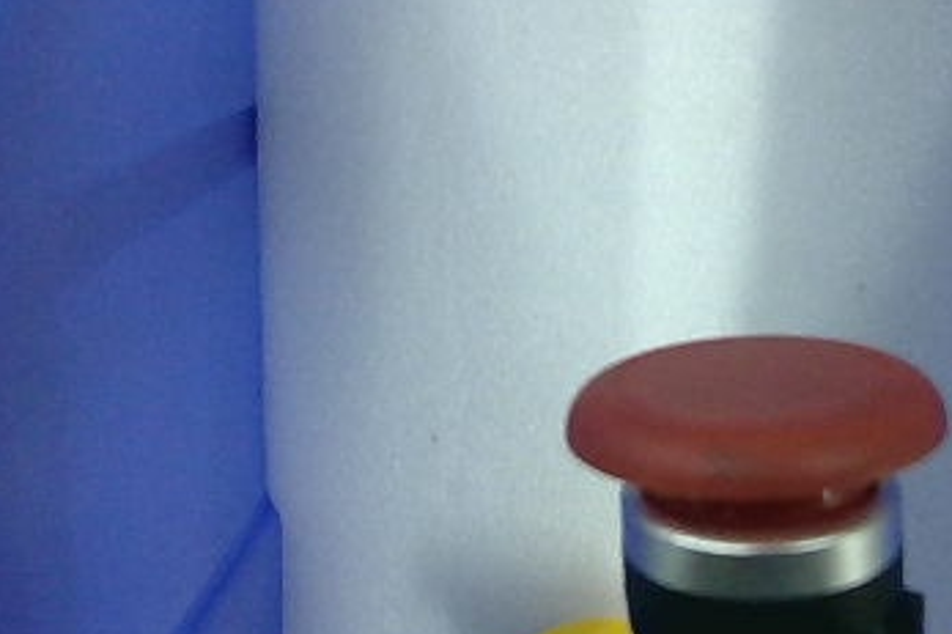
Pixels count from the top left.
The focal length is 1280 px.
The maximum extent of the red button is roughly 4.2 centimetres.
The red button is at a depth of 13.4 centimetres.
